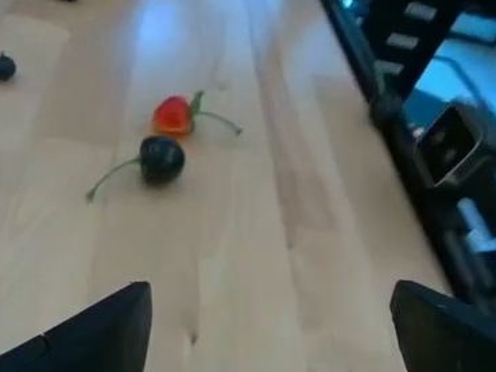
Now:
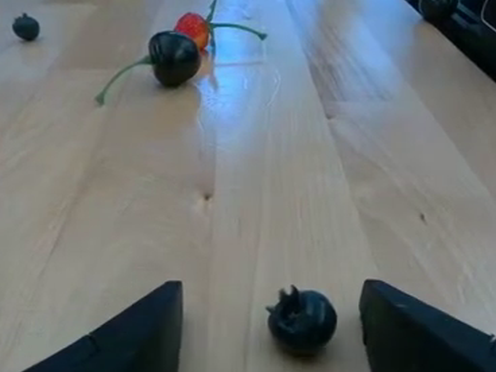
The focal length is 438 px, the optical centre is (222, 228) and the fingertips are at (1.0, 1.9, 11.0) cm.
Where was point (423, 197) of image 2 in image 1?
[353, 353]
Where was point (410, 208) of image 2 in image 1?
[342, 363]
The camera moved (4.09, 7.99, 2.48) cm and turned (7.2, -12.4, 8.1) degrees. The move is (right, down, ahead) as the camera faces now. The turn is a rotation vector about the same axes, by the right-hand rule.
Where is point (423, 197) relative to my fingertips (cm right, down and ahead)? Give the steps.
Match in image 1: (353, 353)
Lens distortion: small
Corrected for the turn = (353, 353) rotated by (-7.2, 12.4, -8.1) degrees = (498, 401)
Parallax in y = 401 - 197 = 204 px
Pixels from centre = 401 - 228 = 173 px
Depth = (focal length * move down - pixels from centre * move ahead) / parallax = (438 * 7.99 - 173 * 2.48) / 204 = (3499.62 - 429.04) / 204 = 3070.58 / 204 = 15.1 cm
Right of the camera = (x - centre x) * depth / focal length = (423 - 222) * 15.1 / 438 = 6.9 cm
Down from the camera = (y - centre y) * depth / focal length = (197 - 228) * 15.1 / 438 = -1.1 cm
Offset = (right, down, depth) - fingertips = (6.9, -1.1, 15.1) - (1.0, 1.9, 11.0) = (5.9, -3.0, 4.1) cm
Would closing now pinch that exact spot? no
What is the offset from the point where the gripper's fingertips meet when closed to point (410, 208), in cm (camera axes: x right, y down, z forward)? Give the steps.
Match in image 1: (342, 363)
Lens distortion: small
Corrected for the turn = (342, 363) rotated by (-7.2, 12.4, -8.1) degrees = (487, 414)
Parallax in y = 414 - 208 = 206 px
Pixels from centre = 414 - 228 = 186 px
Depth = (focal length * move down - pixels from centre * move ahead) / parallax = (438 * 7.99 - 186 * 2.48) / 206 = (3499.62 - 461.28) / 206 = 3038.34 / 206 = 14.7 cm
Right of the camera = (x - centre x) * depth / focal length = (410 - 222) * 14.7 / 438 = 6.3 cm
Down from the camera = (y - centre y) * depth / focal length = (208 - 228) * 14.7 / 438 = -0.7 cm
Offset = (right, down, depth) - fingertips = (6.3, -0.7, 14.7) - (1.0, 1.9, 11.0) = (5.3, -2.6, 3.7) cm
Would closing now pinch that exact spot? no
